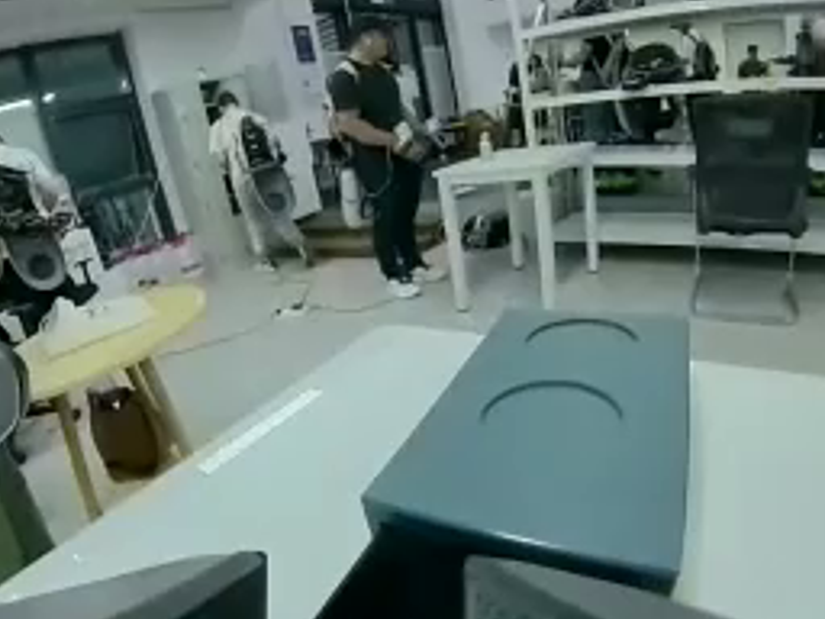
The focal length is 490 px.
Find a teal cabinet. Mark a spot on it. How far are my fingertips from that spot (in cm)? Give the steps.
Where the fingertips would meet: pixel (336, 561), depth ≈ 10.7 cm
Teal cabinet: pixel (543, 440), depth ≈ 25.3 cm
Ahead = object depth − fingertip depth = 25.3 − 10.7 = 14.6 cm
Right of the fingertips ≈ 10.3 cm
Down from the fingertips ≈ 0.6 cm
Straight-line distance = √(ahead² + right² + down²) = √(14.6² + 10.3² + 0.6²) = 17.9 cm
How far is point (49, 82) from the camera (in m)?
3.989
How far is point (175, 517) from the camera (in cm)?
36.2
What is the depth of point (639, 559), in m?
0.169
